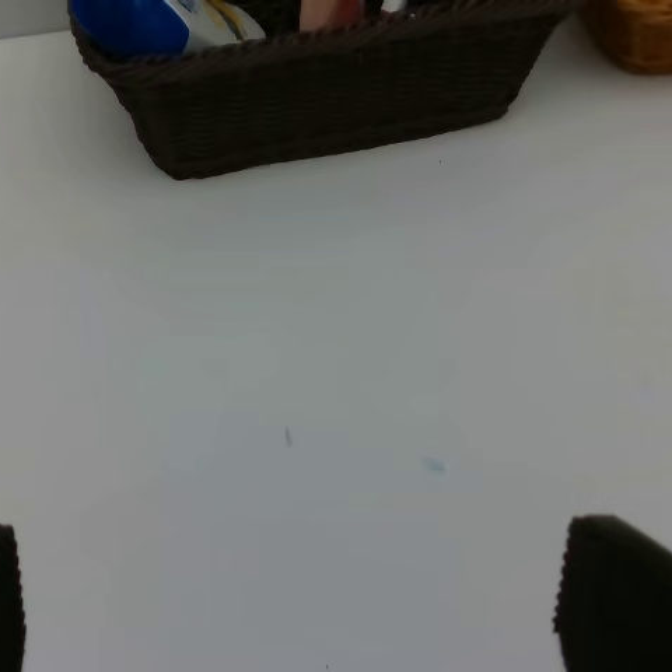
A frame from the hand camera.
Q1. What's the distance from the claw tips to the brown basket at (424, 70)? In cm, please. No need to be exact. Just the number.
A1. 43

